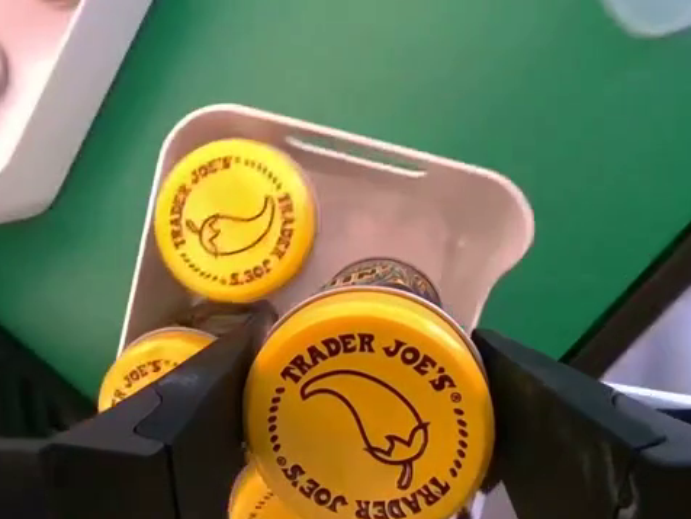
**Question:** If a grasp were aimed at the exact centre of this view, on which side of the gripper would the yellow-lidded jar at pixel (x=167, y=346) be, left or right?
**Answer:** Left

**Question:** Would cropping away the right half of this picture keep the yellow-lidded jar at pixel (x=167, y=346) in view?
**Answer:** Yes

